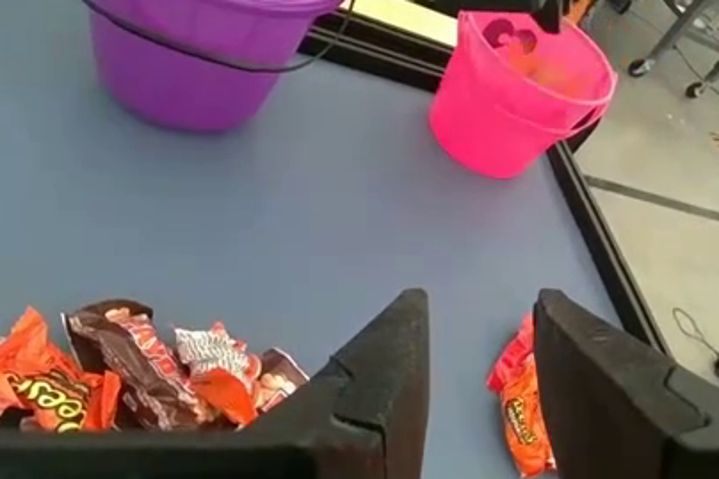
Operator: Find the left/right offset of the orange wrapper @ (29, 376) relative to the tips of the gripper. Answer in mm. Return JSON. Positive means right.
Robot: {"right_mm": -170}
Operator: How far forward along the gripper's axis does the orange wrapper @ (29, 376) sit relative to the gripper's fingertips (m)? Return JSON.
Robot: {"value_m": 0.093}
